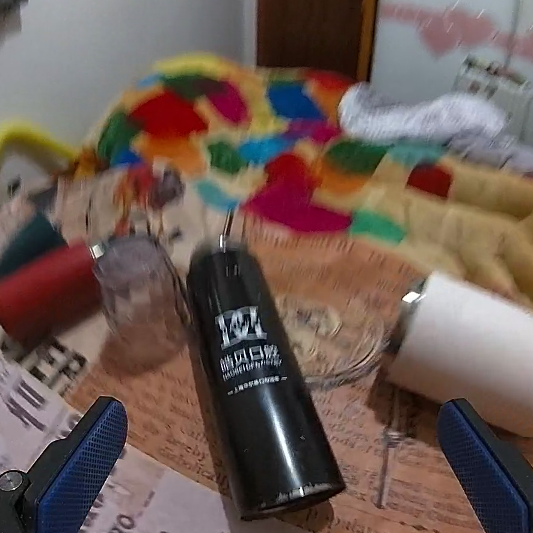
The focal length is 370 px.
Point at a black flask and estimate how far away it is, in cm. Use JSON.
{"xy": [278, 458], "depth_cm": 17.5}
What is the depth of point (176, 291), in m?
0.268
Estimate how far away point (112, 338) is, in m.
0.298
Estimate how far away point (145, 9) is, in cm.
135.1
